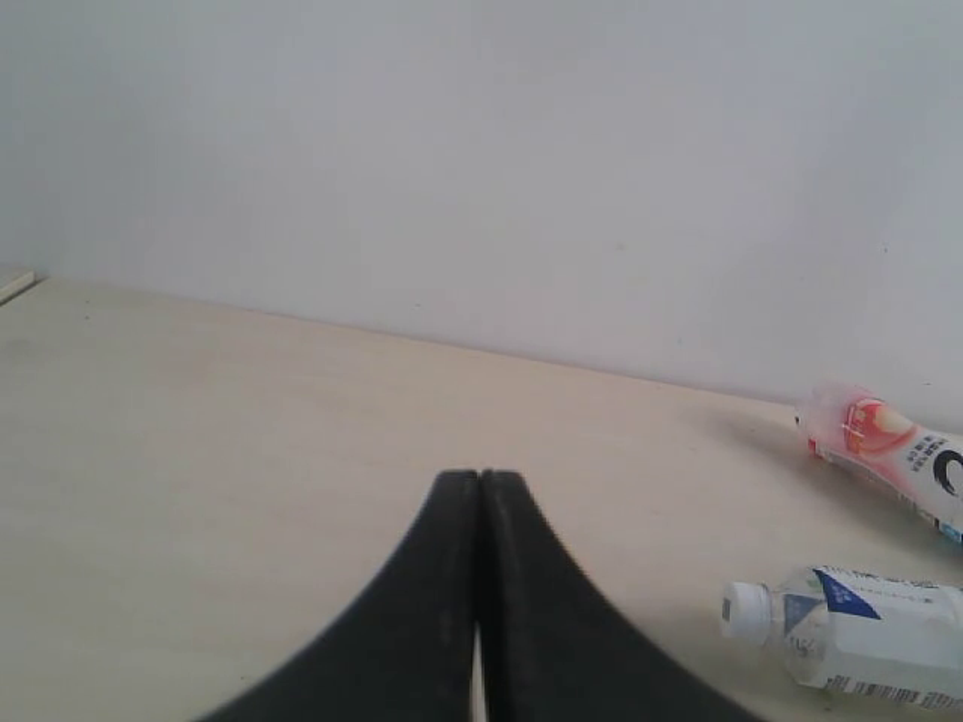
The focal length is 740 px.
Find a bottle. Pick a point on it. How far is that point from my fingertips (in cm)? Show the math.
Where the fingertips would meet: at (488, 525), depth ≈ 12.0 cm
Bottle: at (853, 632), depth ≈ 36.9 cm
Forward = object depth - fingertip depth = 36.9 - 12.0 = 24.9 cm
Right of the fingertips ≈ 18.3 cm
Down from the fingertips ≈ 11.8 cm
Total distance = √(forward² + right² + down²) = √(24.9² + 18.3² + 11.8²) = 33.1 cm
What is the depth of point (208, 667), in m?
0.347
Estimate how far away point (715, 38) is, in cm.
57.6
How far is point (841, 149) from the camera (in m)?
0.616
